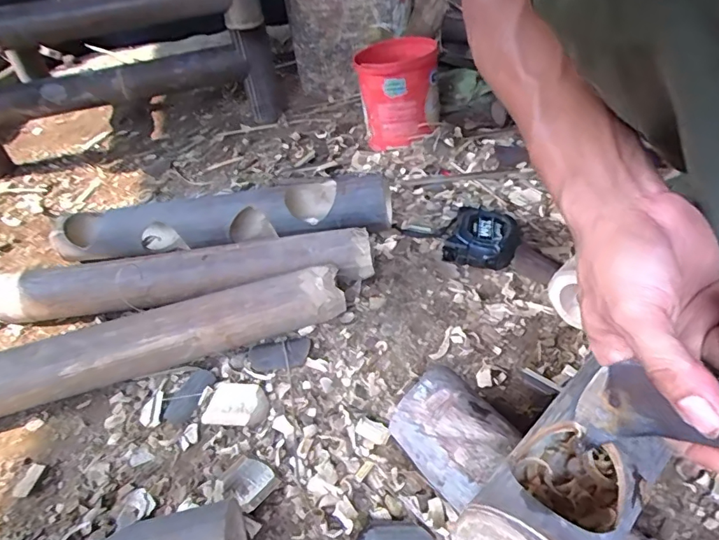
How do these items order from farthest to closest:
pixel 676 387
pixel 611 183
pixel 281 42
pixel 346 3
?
pixel 281 42 > pixel 346 3 > pixel 611 183 > pixel 676 387

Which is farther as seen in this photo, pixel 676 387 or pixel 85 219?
pixel 85 219

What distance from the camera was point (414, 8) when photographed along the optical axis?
1042mm

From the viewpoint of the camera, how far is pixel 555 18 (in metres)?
0.21

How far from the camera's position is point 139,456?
42.9 cm

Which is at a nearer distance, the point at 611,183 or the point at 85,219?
the point at 611,183

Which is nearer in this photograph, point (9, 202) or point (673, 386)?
point (673, 386)

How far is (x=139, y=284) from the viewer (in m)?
0.56

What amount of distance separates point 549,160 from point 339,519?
0.29m

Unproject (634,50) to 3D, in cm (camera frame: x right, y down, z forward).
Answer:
(10.8, -8.6, 19.4)

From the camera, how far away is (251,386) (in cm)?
46.4

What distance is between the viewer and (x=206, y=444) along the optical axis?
429 millimetres

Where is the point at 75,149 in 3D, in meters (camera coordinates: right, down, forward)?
(-0.610, -0.258, 1.044)

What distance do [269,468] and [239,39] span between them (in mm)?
832

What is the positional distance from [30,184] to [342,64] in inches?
25.74

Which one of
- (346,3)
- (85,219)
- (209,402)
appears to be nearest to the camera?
(209,402)

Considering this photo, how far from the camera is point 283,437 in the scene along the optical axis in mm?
424

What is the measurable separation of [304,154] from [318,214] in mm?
258

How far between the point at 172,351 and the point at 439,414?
0.27 metres

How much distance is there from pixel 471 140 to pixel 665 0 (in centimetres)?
68.7

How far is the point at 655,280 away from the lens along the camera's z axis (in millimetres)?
232

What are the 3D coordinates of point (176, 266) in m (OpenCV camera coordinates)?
(-0.211, -0.004, 0.561)

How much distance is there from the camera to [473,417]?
364 mm
